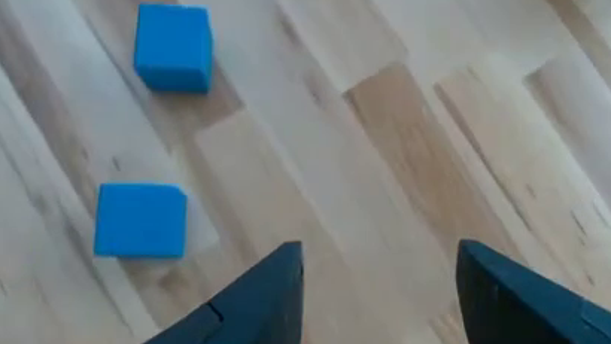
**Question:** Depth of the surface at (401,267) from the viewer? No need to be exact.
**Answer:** Approximately 23 centimetres.

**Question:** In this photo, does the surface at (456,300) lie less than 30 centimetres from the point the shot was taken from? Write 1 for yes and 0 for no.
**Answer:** 1

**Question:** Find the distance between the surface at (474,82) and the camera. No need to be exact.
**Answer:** Estimated at 26 centimetres.

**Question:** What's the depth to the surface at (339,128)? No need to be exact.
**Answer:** The depth is 25 centimetres.

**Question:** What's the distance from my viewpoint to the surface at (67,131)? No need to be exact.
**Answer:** Roughly 24 centimetres from the viewpoint.

